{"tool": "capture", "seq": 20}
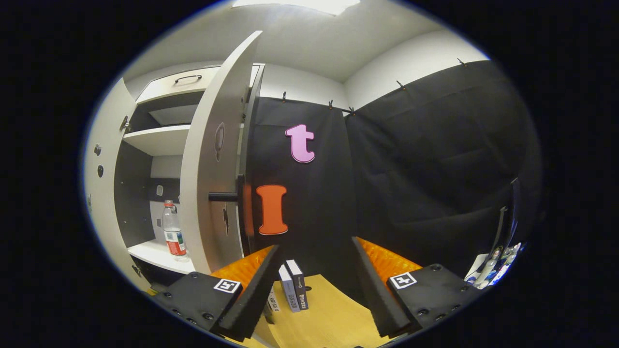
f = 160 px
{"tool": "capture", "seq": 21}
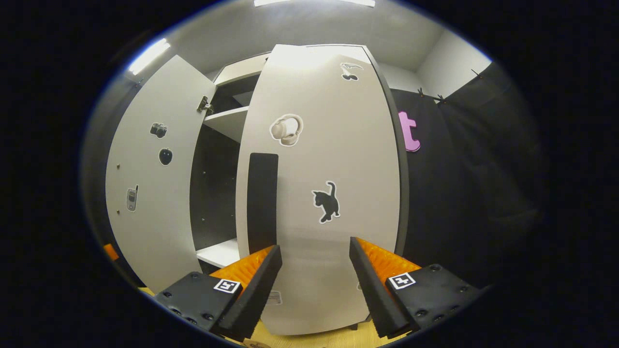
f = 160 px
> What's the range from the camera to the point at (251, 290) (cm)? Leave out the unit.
6.8
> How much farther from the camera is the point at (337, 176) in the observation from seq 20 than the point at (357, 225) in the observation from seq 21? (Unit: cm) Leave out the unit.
76.6
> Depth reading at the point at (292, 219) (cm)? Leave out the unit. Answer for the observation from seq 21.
22.9
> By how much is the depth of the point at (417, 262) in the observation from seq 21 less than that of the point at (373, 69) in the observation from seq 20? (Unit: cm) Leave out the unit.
64.1
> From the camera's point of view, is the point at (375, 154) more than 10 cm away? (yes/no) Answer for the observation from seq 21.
yes
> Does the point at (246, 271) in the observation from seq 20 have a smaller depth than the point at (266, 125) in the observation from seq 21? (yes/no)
yes
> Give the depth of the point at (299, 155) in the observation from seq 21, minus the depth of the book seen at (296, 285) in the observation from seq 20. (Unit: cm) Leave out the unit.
-22.9
